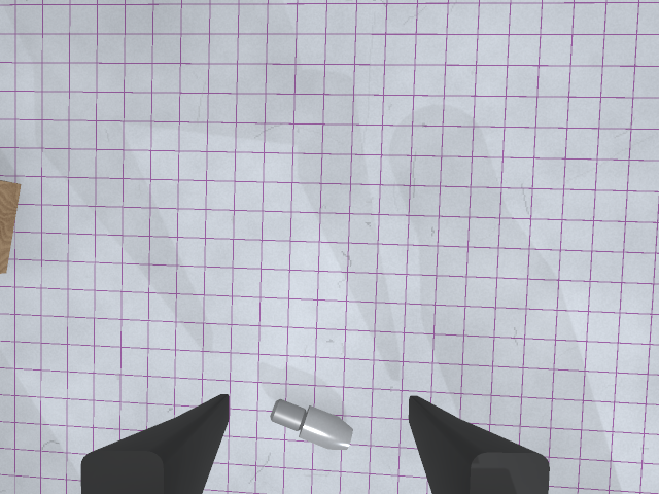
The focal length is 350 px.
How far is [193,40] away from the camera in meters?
0.151

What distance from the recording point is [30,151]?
0.157 m

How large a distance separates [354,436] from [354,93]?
0.481 feet

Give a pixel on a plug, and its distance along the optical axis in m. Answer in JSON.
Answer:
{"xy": [313, 425], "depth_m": 0.141}

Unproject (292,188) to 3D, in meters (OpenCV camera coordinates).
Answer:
(-0.016, -0.025, 0.151)

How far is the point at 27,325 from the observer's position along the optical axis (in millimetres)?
160

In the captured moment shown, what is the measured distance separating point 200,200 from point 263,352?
0.072 metres

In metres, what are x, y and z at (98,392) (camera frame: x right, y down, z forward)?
(-0.104, 0.065, 0.159)

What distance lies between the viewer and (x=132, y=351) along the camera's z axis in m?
0.157

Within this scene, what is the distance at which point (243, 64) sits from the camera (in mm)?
150

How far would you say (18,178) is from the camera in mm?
158

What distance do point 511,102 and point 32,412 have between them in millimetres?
250

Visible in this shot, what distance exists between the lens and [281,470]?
0.510 ft

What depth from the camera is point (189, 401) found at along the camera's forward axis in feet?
0.514

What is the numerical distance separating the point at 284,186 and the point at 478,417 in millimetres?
128
